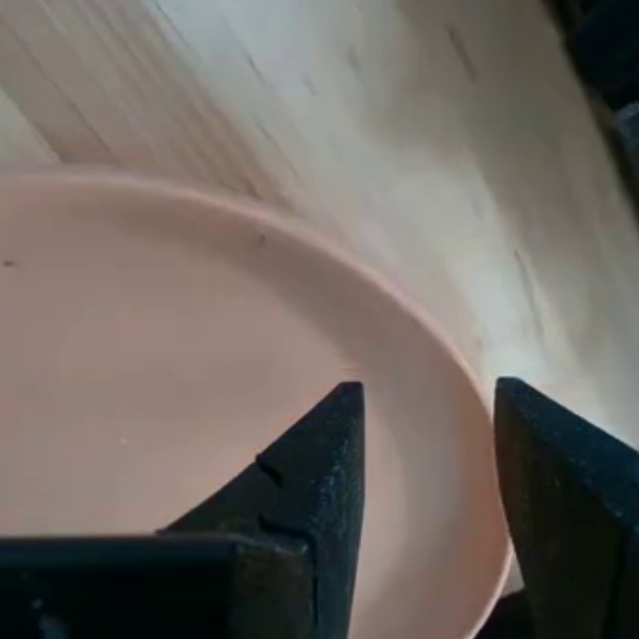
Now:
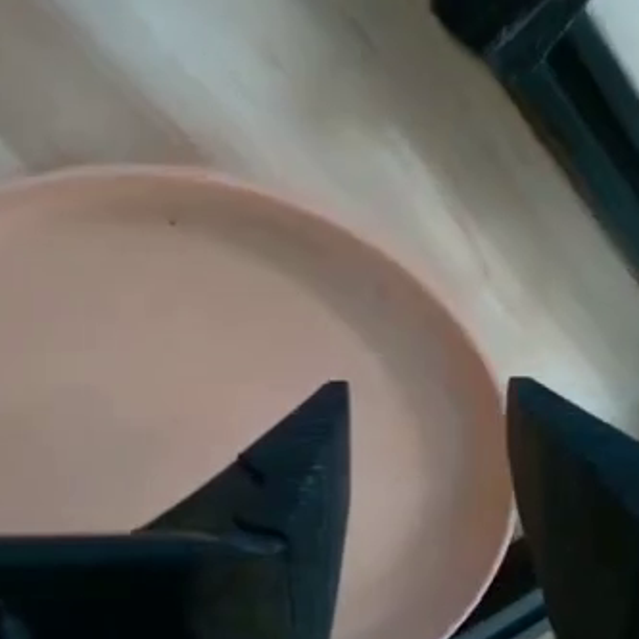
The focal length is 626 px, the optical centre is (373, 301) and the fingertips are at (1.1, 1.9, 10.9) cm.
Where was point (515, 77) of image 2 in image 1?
out of view
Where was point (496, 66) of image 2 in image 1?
[623, 127]
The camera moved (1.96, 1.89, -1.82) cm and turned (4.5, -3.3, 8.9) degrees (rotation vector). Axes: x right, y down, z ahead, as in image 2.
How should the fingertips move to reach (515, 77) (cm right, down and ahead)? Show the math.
In image 1: out of view, so can't triangulate
Depth by eye ≈ 12.8 cm
Right of the camera = (x - centre x) × depth / focal length = (515 - 373) × 12.8 / 626 = 2.9 cm
Down from the camera = (y - centre y) × depth / focal length = (77 - 301) × 12.8 / 626 = -4.6 cm
Offset = (right, down, depth) - fingertips = (2.9, -4.6, 12.8) - (1.1, 1.9, 10.9) = (1.8, -6.5, 1.9) cm
Would closing now pinch that exact spot? no
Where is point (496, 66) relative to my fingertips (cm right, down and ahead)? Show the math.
In image 1: (623, 127)
Lens distortion: small
Without the rotation = (623, 127) rotated by (-4.5, 3.3, -8.9) degrees = (633, 136)
Parallax in x = 633 - 496 = 137 px
Pixels from centre = 633 - 373 = 260 px
Depth = (focal length × move right - pixels from centre × move ahead) / parallax = (626 × 1.96 - 260 × (-1.82)) / 137 = (1226.96 - (-473.2)) / 137 = 1700.16 / 137 = 12.4 cm
Right of the camera = (x - centre x) × depth / focal length = (496 - 373) × 12.4 / 626 = 2.4 cm
Down from the camera = (y - centre y) × depth / focal length = (66 - 301) × 12.4 / 626 = -4.7 cm
Offset = (right, down, depth) - fingertips = (2.4, -4.7, 12.4) - (1.1, 1.9, 10.9) = (1.3, -6.6, 1.5) cm
Would closing now pinch that exact spot? no
